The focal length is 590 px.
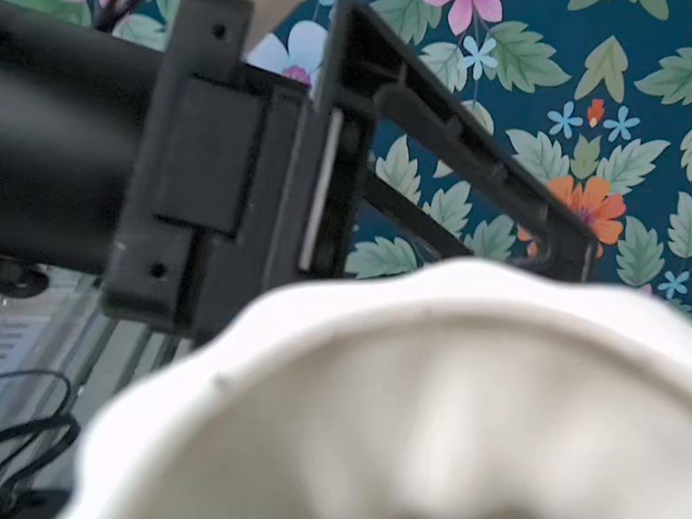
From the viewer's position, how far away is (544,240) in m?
0.13

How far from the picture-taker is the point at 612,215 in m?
0.53

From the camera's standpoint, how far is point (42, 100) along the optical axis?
5.24 inches

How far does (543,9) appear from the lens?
17.21 inches

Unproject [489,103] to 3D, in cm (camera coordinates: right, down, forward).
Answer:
(12.3, -12.1, 47.7)

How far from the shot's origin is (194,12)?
119mm

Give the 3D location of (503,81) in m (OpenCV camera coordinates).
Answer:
(0.132, -0.135, 0.467)

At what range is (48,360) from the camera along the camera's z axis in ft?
1.57

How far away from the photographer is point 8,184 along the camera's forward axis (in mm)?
135

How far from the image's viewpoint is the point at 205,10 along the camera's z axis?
0.12 meters

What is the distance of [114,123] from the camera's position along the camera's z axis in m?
0.13
